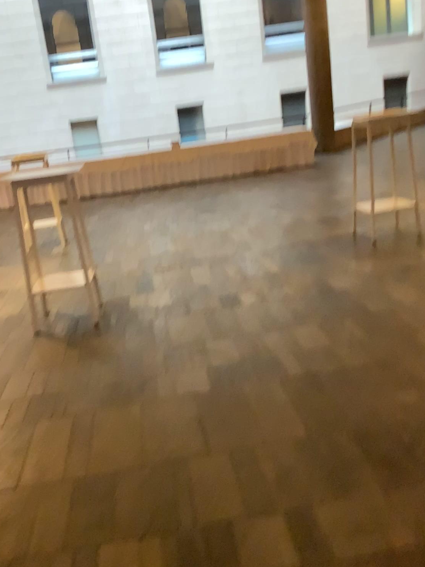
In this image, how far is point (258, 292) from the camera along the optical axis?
4864mm

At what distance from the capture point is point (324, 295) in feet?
15.1

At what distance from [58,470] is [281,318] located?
6.58 feet

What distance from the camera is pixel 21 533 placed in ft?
7.80

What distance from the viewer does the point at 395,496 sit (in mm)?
2351

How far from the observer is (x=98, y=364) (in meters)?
3.90

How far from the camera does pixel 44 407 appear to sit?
11.1 ft

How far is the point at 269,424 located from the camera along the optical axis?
2949mm

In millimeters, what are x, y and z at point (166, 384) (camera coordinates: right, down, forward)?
(-262, 578, 3505)

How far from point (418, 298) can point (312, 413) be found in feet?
5.63

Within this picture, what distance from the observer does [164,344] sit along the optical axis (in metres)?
4.09

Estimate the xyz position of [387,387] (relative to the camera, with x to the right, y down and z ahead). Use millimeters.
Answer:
(892, 529, 3165)

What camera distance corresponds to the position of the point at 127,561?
218 cm

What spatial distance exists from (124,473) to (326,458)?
34.7 inches

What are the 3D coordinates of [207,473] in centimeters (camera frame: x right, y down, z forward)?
(-2, 81, 263)
